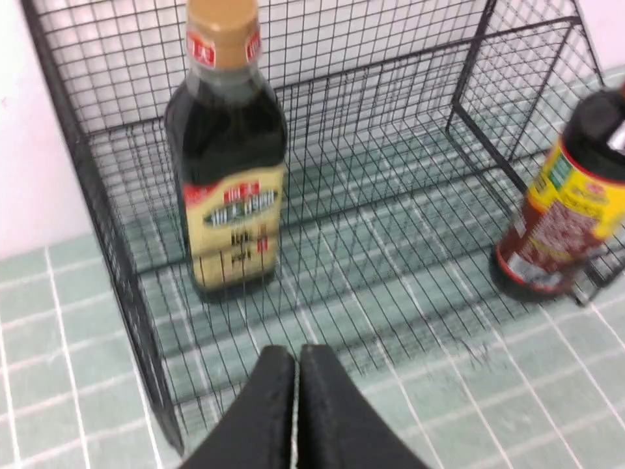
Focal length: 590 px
Question: I need the actual distance from the point at (446, 135) to the point at (233, 371), not the on-screen one. Give it in cm.
Answer: 36.1

Question: I need the actual distance from the point at (181, 298) to the point at (463, 262), not the on-screen one. Give it in cm.
Answer: 26.0

Question: I need the actual distance from the point at (279, 28) to the point at (462, 413), not the on-screen one. Give it in cm.
Answer: 32.8

